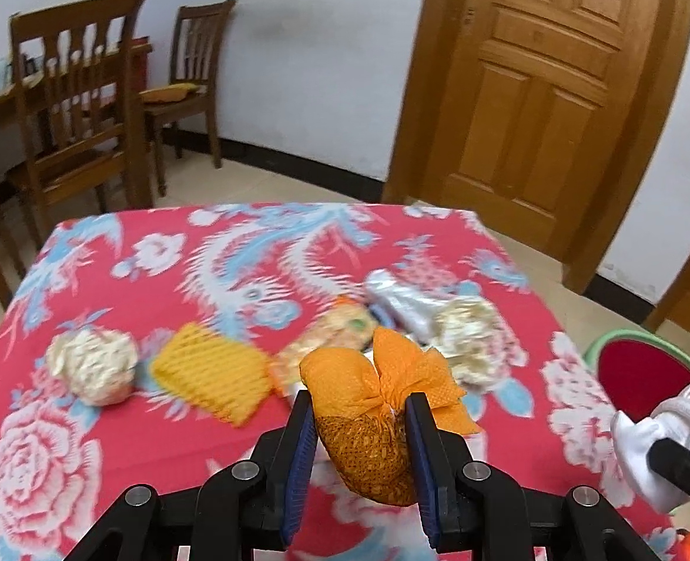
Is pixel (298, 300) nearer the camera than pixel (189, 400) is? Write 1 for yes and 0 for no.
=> 0
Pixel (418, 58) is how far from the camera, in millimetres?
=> 1182mm
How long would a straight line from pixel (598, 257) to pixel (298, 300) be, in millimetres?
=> 1386mm
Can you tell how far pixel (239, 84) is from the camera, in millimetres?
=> 1613mm
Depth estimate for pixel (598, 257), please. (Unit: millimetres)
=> 1203mm
